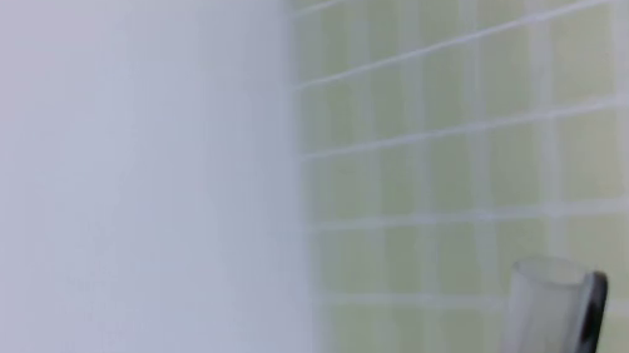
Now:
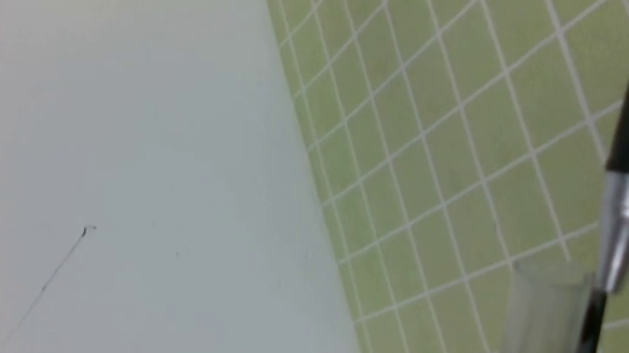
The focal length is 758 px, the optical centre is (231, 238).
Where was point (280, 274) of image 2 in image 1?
[302, 82]
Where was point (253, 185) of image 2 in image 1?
out of view
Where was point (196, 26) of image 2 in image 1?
out of view
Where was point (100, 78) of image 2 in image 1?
out of view
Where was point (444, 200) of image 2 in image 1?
[543, 15]
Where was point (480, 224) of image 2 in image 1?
[586, 47]
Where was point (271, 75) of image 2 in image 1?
out of view
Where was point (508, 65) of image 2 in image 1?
out of view
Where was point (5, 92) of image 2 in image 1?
out of view
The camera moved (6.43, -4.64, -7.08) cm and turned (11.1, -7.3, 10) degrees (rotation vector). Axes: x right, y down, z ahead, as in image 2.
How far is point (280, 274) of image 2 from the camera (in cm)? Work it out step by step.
Same point in image 1: (302, 82)
Lens distortion: small
Without the rotation = (302, 82) rotated by (-11.1, 7.3, -10) degrees = (383, 211)
Shift in x = 383 - 280 = 103 px
Pixels from centre = 383 - 231 = 152 px
Depth = (focal length × move right - pixels from centre × move ahead) / shift = (758 × 6.43 - 152 × (-7.08)) / 103 = (4873.94 - (-1076.16)) / 103 = 5950.1 / 103 = 57.8 cm
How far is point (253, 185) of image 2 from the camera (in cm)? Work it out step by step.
Same point in image 1: out of view, so can't triangulate
Depth ≈ 59.1 cm
